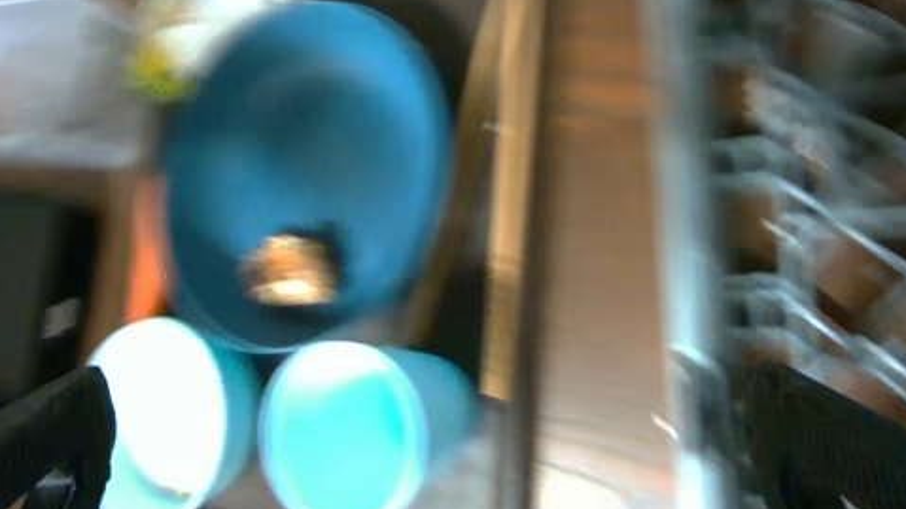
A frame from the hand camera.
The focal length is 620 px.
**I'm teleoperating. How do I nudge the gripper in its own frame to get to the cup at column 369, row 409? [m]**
0.033m to the left / 0.156m down / 0.163m forward.

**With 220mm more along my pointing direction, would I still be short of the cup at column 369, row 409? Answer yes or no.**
No.

